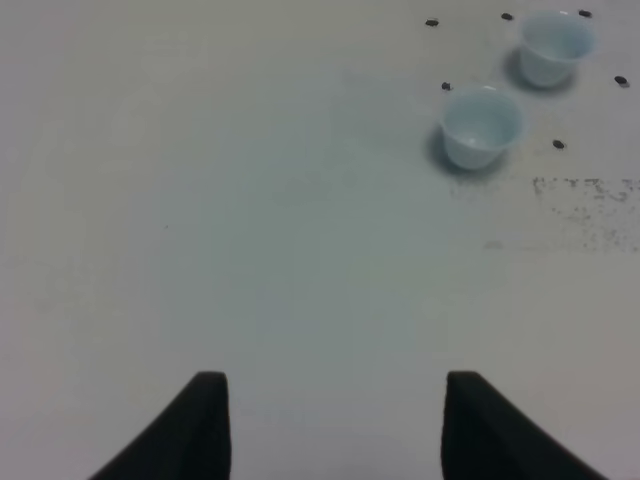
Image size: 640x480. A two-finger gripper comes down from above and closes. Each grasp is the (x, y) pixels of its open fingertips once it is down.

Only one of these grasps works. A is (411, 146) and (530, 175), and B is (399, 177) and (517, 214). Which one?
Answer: A

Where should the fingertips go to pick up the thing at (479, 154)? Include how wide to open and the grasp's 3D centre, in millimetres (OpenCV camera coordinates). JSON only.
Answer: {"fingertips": [[417, 132], [530, 165]], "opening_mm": 74, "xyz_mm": [95, -61, 392]}

